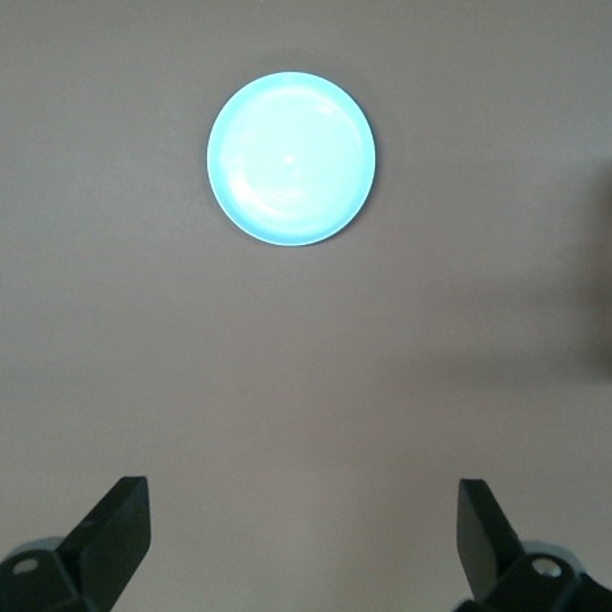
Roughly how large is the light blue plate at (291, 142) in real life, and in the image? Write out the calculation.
True size ≈ 18.6 cm
Opposite edges: (291, 72), (291, 245)
Apparent size = 245 - 72 = 173 px
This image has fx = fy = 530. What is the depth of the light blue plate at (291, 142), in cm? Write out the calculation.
Depth = focal length · true size / apparent size = 530 · 18.6 / 173 = 57.0 cm
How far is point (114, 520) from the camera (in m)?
0.127
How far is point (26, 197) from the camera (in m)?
0.610
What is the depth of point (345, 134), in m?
0.572
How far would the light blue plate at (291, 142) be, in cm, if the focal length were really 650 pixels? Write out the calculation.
Depth = focal length · true size / apparent size = 650 · 18.6 / 173 = 69.9 cm
